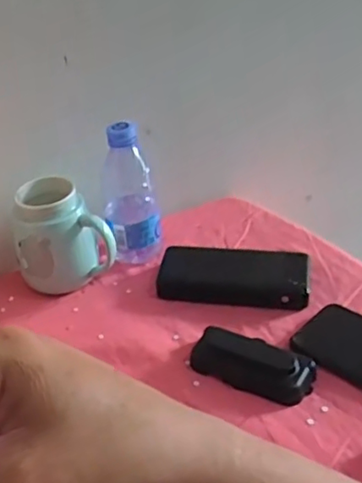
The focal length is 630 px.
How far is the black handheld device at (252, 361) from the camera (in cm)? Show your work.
Edges: (194, 345), (312, 386)
True size ≈ 11.3 cm
Apparent size = √((312 - 194)² + (386 - 345)²) = 125 px
Depth = focal length × true size / apparent size = 630 × 11.3 / 125 = 57.0 cm
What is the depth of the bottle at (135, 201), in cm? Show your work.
Edges: (110, 124), (144, 264)
True size ≈ 16.1 cm
Apparent size = √((144 - 110)² + (264 - 124)²) = 144 px
Depth = focal length × true size / apparent size = 630 × 16.1 / 144 = 70.4 cm
